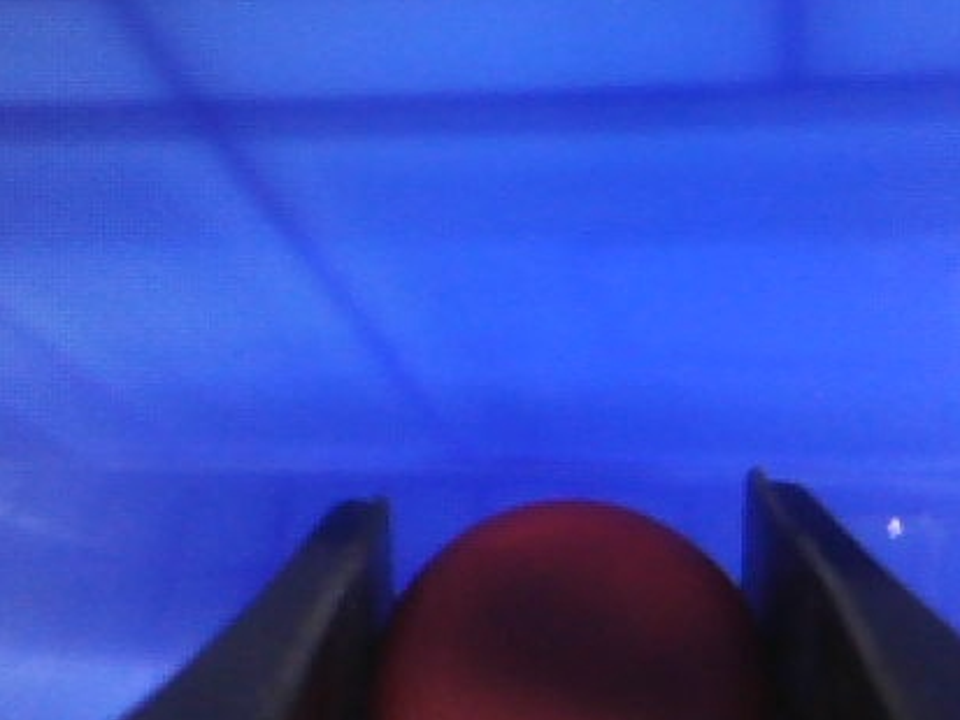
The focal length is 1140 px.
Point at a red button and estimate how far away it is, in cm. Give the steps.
Pixel: (577, 704)
Edges: (380, 675), (763, 675)
Apparent size = 763 - 380 = 383 px
True size ≈ 3.4 cm
Distance from the camera = focal length × true size / apparent size = 1140 × 3.4 / 383 = 10.1 cm
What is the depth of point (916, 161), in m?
0.138
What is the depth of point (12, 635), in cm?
24.5
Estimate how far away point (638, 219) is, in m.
0.154
